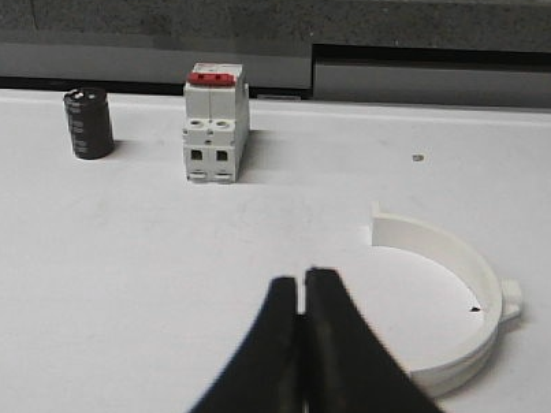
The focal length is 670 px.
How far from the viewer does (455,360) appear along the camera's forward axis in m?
0.315

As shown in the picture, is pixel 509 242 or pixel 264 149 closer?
pixel 509 242

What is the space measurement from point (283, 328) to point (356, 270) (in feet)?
1.013

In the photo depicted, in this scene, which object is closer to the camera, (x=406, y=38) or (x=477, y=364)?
(x=477, y=364)

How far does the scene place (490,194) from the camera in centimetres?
46.2

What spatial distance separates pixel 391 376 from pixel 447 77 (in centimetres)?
51.6

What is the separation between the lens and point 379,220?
40.8cm

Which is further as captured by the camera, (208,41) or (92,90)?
(208,41)

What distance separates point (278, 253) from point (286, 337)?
321 mm

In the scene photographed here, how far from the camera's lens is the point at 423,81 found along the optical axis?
56.7 centimetres

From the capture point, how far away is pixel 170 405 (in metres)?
0.322

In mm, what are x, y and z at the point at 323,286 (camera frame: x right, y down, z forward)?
(8, 13, 110)

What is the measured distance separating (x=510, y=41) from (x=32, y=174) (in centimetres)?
37.4

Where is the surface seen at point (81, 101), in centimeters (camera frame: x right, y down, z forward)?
(-13.8, -7.5, 48.0)

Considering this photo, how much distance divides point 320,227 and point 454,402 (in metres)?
0.146

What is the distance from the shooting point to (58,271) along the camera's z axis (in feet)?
1.312

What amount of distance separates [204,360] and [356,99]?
0.312m

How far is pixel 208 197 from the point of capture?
1.509 ft

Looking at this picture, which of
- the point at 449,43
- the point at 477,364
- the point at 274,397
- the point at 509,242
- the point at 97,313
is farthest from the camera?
the point at 449,43

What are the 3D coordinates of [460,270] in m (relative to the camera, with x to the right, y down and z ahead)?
(0.106, 0.036, 0.390)

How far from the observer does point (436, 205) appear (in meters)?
0.452

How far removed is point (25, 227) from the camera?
435 mm

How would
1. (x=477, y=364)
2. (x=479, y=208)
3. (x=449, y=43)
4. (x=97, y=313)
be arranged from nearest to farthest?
1. (x=477, y=364)
2. (x=97, y=313)
3. (x=479, y=208)
4. (x=449, y=43)
